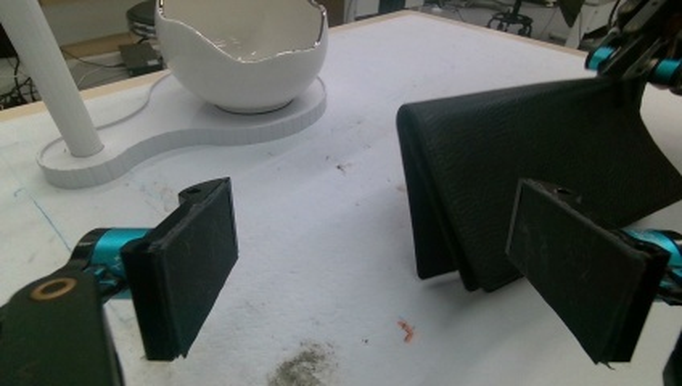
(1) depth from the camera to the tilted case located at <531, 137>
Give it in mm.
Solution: 197 mm
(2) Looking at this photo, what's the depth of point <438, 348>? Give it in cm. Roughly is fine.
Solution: 17 cm
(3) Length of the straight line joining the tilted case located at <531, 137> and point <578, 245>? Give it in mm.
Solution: 139 mm
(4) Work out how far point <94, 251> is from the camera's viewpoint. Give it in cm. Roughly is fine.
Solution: 8 cm
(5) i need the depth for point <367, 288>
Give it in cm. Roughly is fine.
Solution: 19 cm
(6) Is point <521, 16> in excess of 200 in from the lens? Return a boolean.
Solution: false
